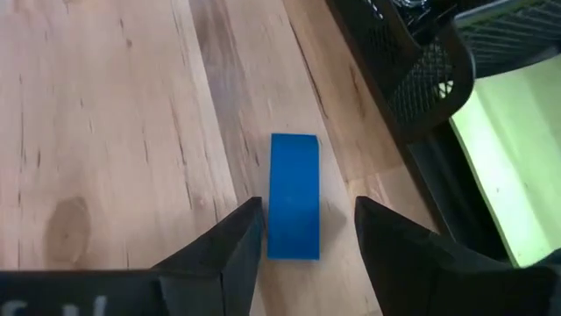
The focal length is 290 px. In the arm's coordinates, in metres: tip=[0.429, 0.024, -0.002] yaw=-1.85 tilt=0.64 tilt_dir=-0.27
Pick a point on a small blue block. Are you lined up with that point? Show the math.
Small blue block: at (294, 195)
Where the gripper would land if lowered straight down: (312, 208)
Gap right in the image ≈ -0.007 m
Gap up in the image ≈ 0.004 m
Image right, in the arm's axes = (cos(yaw), sin(yaw)) = (cos(-1.85), sin(-1.85)) = (-0.276, -0.961)
Image up, in the arm's axes = (-sin(yaw), cos(yaw)) = (0.961, -0.276)
Move = gap right × image right + gap up × image up = -0.007 × (-0.276, -0.961) + 0.004 × (0.961, -0.276) = (0.006, 0.006) m
Target = tip + move = (0.429, 0.024) + (0.006, 0.006) = (0.435, 0.030) m
Length of the move = √(0.006² + 0.006²) = 0.008 m
Lined up (within 0.02 m)? 0.008 < 0.02, so yes
